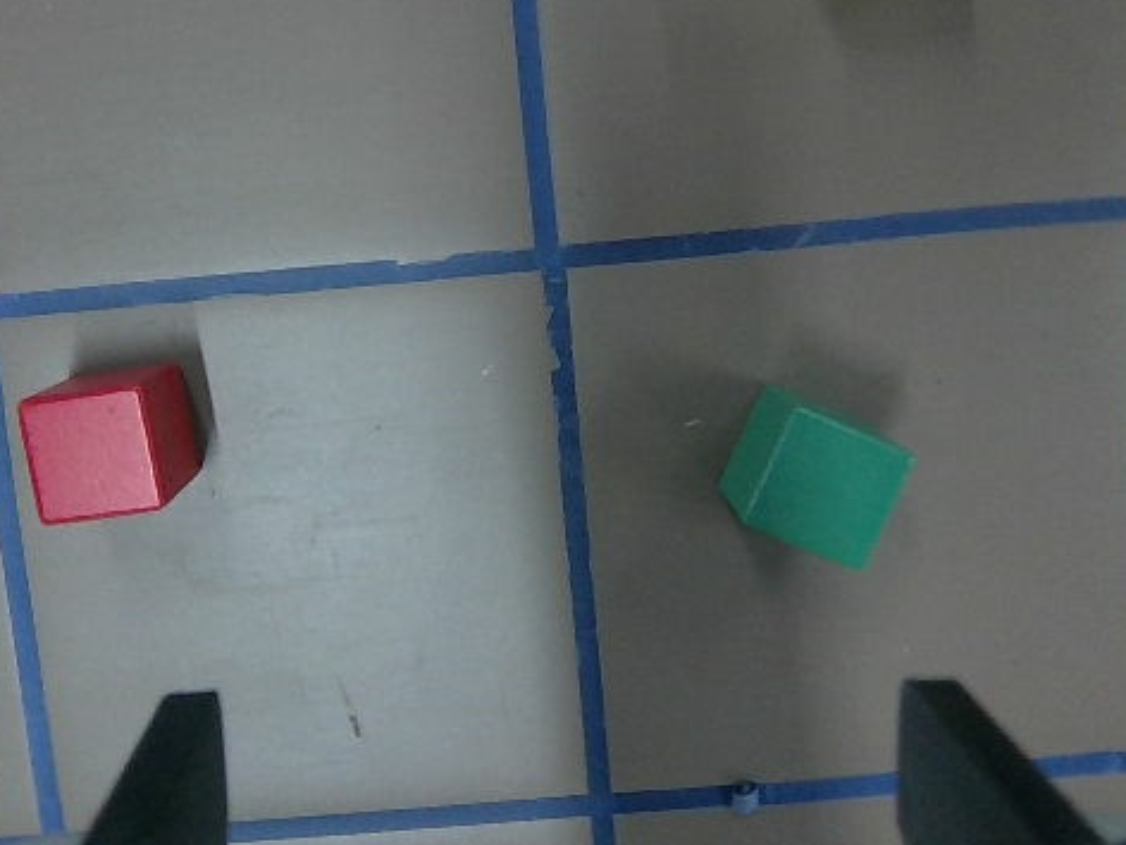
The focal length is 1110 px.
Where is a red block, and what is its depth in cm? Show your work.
Pixel: (113, 445)
Opposite edges: (29, 460), (193, 427)
Apparent size = √((193 − 29)² + (460 − 427)²) = 167 px
Actual size ≈ 6.5 cm
Depth = focal length × actual size ÷ apparent size = 1110 × 6.5 ÷ 167 = 43.2 cm
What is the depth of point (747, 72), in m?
0.445
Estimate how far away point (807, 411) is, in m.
0.409
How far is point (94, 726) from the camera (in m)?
0.485
